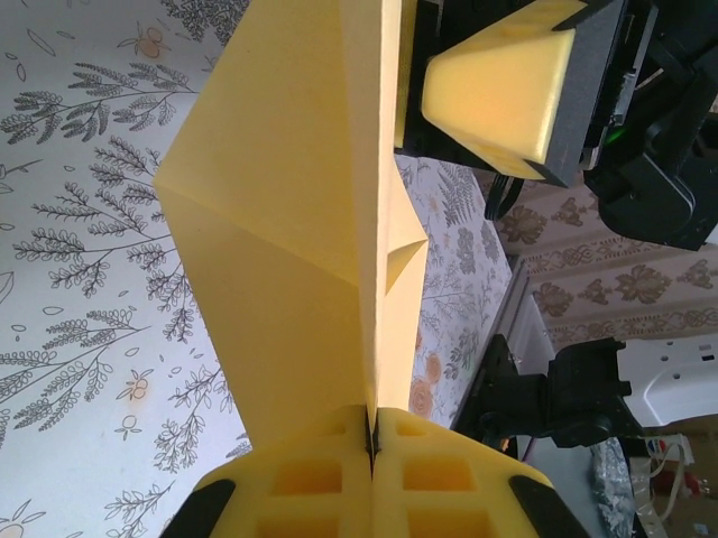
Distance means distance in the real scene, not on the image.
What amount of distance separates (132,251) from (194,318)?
0.05m

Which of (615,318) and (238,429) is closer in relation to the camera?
(238,429)

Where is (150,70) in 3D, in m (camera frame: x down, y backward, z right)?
(-0.110, -0.238, -0.117)

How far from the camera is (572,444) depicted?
1.363 feet

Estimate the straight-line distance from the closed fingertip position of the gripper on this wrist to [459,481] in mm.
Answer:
27

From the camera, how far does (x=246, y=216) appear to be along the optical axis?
11.0 centimetres

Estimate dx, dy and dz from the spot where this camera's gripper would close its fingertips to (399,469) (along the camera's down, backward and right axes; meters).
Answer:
(-0.004, 0.027, 0.004)

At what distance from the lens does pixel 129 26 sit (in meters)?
0.23

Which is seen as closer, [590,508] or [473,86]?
[473,86]

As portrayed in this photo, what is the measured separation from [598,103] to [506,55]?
0.221 ft

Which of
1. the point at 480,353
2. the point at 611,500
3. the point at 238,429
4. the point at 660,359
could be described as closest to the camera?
the point at 238,429

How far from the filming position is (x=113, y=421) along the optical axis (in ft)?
0.61

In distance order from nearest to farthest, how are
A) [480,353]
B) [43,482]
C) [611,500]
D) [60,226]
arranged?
[43,482]
[60,226]
[480,353]
[611,500]

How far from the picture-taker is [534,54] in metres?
0.11

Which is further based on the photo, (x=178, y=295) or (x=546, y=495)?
(x=178, y=295)

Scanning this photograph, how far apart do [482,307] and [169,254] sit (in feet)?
1.34

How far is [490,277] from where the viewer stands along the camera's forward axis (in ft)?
1.94

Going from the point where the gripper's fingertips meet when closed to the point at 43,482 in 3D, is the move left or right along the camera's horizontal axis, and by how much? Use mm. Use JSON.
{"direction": "left", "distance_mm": 123}

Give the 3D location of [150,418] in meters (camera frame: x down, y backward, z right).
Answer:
(0.069, -0.200, -0.098)

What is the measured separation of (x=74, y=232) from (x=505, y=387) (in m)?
0.41

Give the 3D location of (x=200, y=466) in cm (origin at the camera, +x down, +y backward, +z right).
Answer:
(9.7, -21.3, -8.0)

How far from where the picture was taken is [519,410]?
43.6 centimetres

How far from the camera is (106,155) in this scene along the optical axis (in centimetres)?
20.9

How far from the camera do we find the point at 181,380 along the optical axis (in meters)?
0.21

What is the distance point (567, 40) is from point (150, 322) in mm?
202

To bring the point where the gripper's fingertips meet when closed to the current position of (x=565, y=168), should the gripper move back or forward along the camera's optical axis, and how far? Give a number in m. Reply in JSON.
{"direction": "forward", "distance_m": 0.045}

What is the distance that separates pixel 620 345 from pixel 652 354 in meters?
0.03
